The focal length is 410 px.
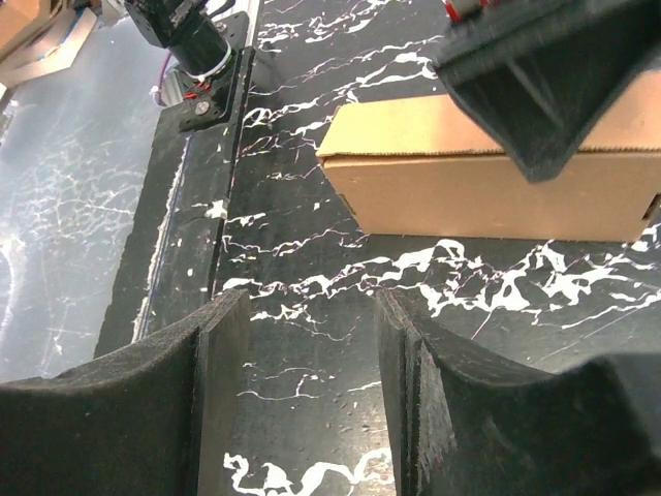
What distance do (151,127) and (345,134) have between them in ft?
1.233

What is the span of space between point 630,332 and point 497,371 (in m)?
0.211

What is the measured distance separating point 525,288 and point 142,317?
1.070ft

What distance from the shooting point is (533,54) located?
13.7 cm

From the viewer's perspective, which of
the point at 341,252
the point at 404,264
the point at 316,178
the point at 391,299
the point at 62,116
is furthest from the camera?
the point at 62,116

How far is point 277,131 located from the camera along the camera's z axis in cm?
42.2

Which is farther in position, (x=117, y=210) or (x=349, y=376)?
(x=117, y=210)

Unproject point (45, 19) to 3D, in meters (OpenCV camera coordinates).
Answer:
(-0.461, -0.375, 0.650)

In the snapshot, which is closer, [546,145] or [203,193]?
[546,145]

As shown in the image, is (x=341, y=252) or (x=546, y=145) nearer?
(x=546, y=145)

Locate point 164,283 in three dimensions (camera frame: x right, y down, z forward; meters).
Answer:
(-0.161, 0.031, 0.391)

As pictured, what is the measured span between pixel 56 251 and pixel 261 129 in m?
0.294

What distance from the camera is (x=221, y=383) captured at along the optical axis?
106 millimetres

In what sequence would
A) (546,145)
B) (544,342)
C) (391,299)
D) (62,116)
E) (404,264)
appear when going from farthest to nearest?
(62,116) > (404,264) > (544,342) > (546,145) > (391,299)

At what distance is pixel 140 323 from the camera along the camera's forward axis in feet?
1.230

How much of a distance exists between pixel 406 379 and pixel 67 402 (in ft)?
0.238

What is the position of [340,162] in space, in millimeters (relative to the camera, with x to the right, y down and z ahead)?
(5, -54, 245)

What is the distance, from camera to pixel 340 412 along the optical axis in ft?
0.895

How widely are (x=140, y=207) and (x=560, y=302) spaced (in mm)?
417

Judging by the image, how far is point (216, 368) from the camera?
10.2 cm

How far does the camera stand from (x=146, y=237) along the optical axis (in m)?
0.427

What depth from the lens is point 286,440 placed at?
0.278 metres

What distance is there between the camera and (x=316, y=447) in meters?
0.269
